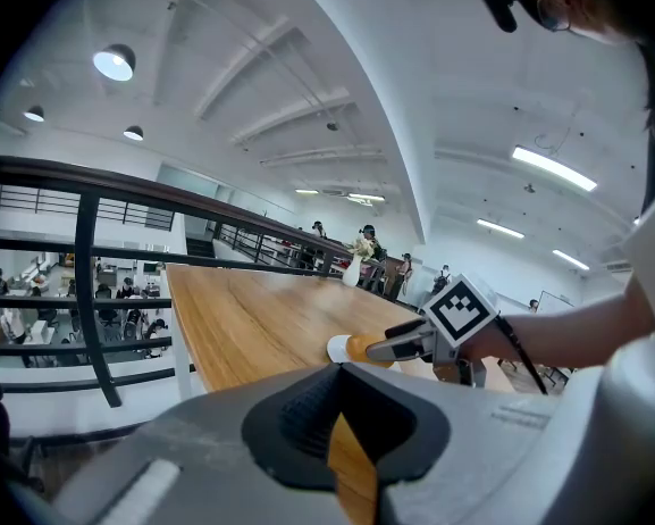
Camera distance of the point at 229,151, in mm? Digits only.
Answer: 4684
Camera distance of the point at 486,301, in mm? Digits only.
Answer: 144
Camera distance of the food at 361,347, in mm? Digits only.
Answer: 267
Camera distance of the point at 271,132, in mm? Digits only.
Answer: 3934
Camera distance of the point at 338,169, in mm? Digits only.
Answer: 4677
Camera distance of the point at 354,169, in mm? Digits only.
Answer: 4363
